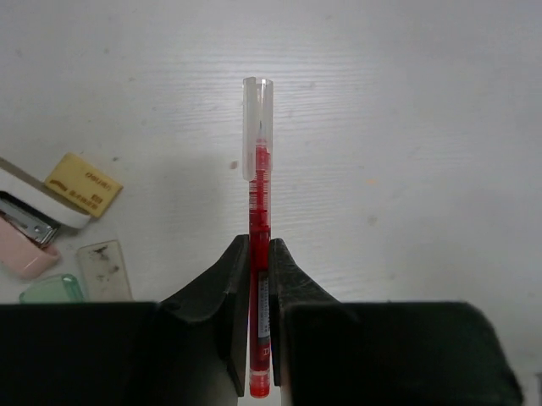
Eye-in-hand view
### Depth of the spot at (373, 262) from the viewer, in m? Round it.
Approx. 0.24 metres

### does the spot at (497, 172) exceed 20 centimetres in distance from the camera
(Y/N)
Y

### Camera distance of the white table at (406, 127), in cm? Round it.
Approx. 25 centimetres

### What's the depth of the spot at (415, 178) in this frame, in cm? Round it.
Approx. 25 centimetres

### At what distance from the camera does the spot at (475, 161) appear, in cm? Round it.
Approx. 27 centimetres

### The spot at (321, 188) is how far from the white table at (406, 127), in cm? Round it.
Approx. 9 centimetres

